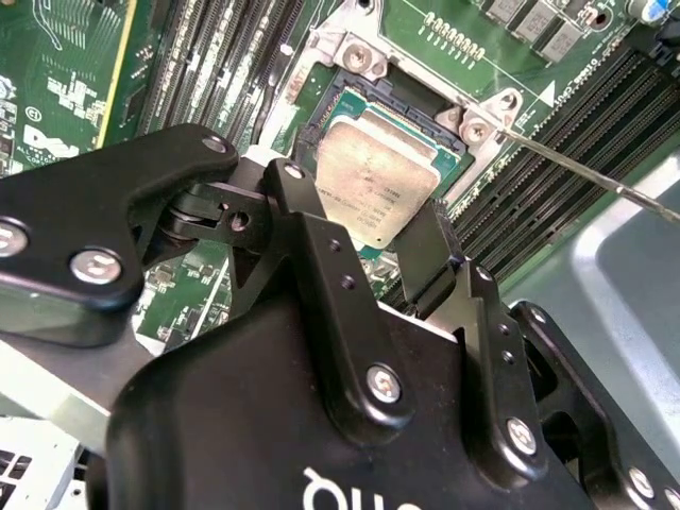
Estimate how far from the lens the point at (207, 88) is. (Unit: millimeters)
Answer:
about 138 mm
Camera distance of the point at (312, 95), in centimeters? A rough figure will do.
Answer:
about 14 cm
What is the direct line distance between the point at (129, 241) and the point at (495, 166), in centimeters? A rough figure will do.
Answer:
about 13 cm
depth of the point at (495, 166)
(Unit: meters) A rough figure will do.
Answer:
about 0.15 m
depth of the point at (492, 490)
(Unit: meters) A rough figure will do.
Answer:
about 0.07 m
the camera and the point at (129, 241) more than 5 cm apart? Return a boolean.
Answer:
true
